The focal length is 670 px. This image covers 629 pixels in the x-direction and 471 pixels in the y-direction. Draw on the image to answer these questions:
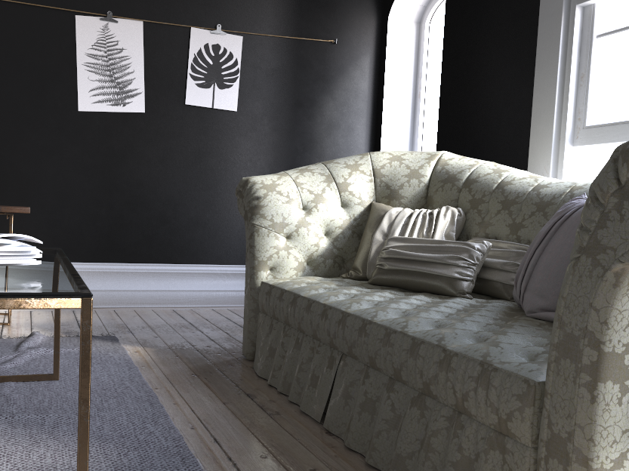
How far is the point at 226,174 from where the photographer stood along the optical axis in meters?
5.20

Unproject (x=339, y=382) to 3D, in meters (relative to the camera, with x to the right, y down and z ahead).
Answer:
(0.09, 0.52, 2.36)

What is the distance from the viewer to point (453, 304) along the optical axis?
8.20 ft

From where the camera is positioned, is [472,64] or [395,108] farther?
[395,108]

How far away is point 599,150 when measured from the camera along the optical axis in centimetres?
383

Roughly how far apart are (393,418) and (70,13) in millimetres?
3927

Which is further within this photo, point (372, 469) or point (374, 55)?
point (374, 55)

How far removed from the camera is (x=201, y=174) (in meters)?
5.12

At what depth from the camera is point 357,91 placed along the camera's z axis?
5.60m

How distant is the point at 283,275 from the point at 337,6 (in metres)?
2.98

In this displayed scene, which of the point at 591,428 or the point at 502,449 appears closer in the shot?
the point at 591,428

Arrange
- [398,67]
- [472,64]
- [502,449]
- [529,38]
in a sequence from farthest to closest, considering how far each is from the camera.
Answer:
[398,67]
[472,64]
[529,38]
[502,449]

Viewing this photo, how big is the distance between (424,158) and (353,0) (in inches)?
97.8

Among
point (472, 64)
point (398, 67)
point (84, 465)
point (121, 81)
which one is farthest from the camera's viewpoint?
point (398, 67)

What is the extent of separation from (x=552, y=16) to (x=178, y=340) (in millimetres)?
2705

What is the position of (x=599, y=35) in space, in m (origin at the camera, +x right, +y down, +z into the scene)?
(1.45, -1.01, 3.47)

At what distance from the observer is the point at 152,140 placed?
4962 mm

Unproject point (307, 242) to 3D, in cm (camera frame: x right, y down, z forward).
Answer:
(-4, 4, 343)

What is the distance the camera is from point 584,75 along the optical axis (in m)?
3.53

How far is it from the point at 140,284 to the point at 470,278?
2.96 metres

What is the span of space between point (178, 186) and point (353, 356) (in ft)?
10.1

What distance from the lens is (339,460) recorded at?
206 centimetres

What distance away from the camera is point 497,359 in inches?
65.2
